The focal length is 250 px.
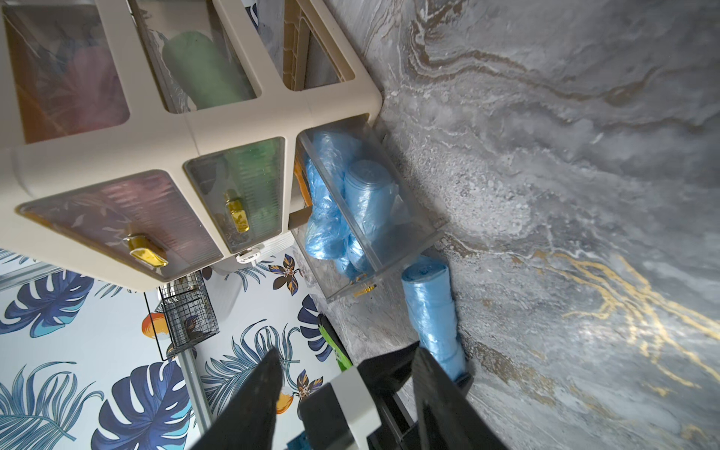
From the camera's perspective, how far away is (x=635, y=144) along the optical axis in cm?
9.8

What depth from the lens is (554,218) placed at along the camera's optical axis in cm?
13.0

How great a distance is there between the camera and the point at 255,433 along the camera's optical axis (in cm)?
7.1

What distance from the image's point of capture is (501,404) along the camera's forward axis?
0.208 metres

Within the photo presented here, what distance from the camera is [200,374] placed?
2.397 ft

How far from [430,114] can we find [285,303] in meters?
0.809

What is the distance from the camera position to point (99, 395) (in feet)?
2.159

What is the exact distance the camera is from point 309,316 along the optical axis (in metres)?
0.866

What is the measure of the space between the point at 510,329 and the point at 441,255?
6.6cm

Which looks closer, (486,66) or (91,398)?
(486,66)

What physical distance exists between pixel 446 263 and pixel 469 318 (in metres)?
0.046

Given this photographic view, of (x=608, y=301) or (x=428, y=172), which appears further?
(x=428, y=172)

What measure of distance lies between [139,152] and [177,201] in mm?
53

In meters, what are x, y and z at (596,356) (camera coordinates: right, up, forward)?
(0.131, -0.068, 0.134)

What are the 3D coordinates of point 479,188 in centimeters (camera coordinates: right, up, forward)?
(8.4, 1.9, 16.1)

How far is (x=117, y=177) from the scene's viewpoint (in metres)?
0.135

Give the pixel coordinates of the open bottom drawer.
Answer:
[413, 230]
